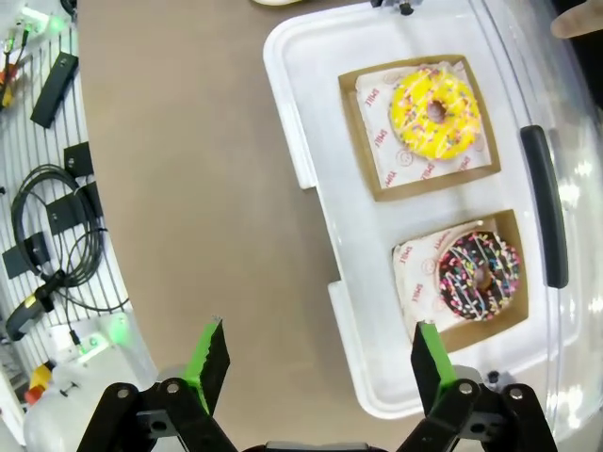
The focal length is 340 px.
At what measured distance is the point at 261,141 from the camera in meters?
0.35

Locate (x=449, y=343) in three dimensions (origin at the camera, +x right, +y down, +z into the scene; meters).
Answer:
(0.161, 0.121, 0.338)

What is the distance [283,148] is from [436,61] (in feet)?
0.61

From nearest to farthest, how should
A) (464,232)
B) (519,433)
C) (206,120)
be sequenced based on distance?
(519,433), (464,232), (206,120)

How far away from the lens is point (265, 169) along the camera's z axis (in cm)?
35.1

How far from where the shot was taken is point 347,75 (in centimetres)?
30.6

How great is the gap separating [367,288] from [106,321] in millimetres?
464

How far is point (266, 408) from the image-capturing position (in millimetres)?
381

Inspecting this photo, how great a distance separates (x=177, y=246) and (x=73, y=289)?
0.34m

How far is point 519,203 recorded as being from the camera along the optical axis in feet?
1.09

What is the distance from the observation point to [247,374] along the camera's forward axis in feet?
1.24

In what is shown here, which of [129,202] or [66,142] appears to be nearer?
[129,202]

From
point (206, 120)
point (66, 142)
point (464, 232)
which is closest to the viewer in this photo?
point (464, 232)

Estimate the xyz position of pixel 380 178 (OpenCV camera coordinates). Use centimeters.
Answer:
(7.8, -5.5, 33.8)

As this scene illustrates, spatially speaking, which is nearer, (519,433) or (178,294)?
(519,433)

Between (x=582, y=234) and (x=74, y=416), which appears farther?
(x=74, y=416)

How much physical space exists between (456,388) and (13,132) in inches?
32.28

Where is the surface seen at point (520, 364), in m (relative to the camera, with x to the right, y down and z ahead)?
(0.262, 0.159, 0.333)

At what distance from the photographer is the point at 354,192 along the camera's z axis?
342mm

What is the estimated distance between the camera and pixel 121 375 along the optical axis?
1.597ft

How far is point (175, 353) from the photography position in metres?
0.38

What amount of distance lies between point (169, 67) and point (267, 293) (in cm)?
28.4

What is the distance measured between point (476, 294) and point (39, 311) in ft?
2.33
